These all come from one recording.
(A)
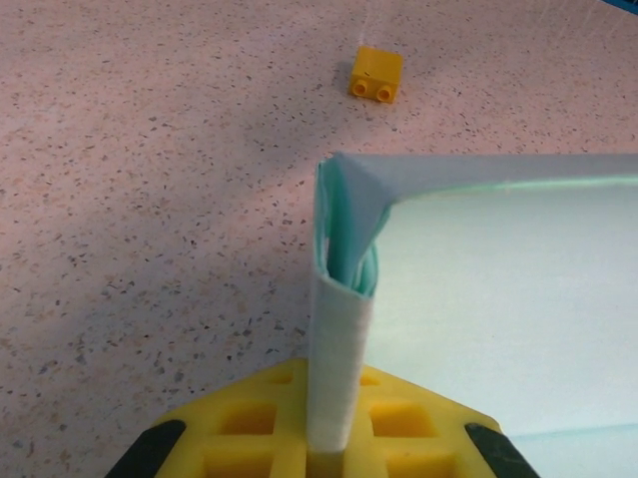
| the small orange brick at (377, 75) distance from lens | 9.9 in |
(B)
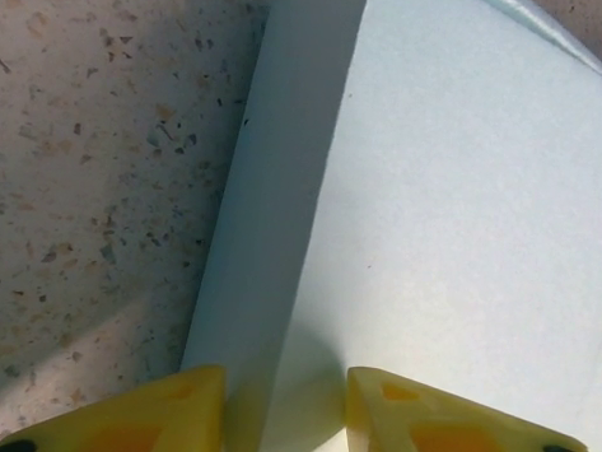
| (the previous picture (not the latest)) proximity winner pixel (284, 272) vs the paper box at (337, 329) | The paper box at (337, 329) |
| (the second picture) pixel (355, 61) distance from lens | 3.6 in |
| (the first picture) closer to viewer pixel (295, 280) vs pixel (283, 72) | Pixel (295, 280) |
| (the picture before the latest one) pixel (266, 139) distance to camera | 8.8 in |
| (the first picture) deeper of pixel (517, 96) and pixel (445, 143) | Pixel (517, 96) |
